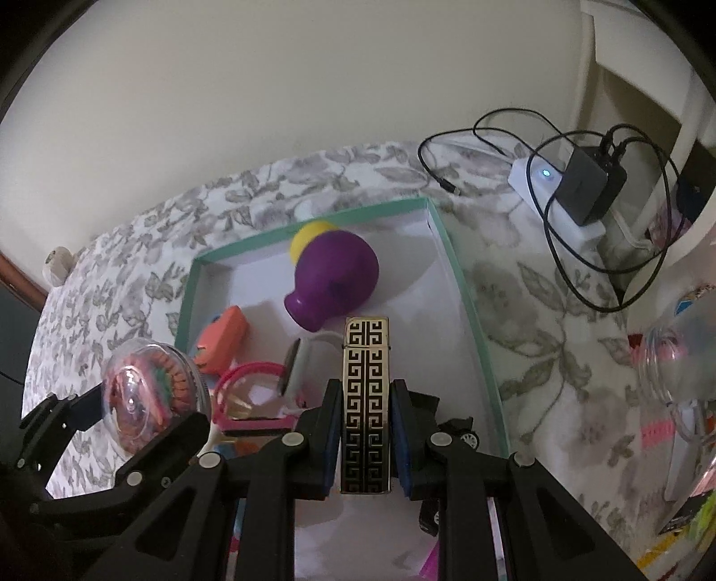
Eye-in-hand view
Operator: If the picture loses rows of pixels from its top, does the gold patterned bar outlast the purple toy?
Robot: yes
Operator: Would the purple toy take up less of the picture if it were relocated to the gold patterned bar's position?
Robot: no
